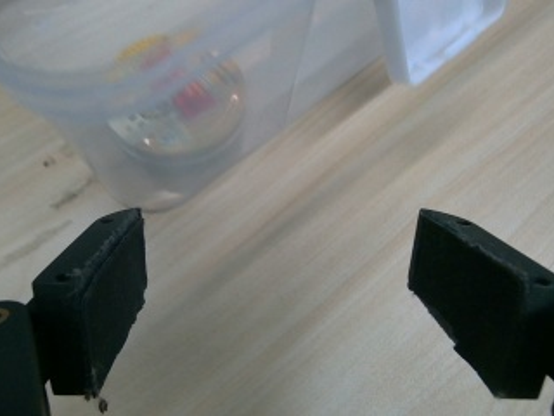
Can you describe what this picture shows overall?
A robot gripper is seen from close up over a surface with a light wood grain. Beyond it is a see-through plastic container with a rounded, shiny item inside that has some bright patches. A piece of pale plastic is partly visible at the top of the view.
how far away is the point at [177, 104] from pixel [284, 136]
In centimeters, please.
Looks like 6.3 centimetres.
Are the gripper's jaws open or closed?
The jaws are open, with a wide gap between them.
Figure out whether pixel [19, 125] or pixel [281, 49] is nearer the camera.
Going with pixel [19, 125].
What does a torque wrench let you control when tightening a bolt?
How much turning force is applied
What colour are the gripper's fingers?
They are black.
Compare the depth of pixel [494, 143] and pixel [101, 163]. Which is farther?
Pixel [494, 143] is further away.
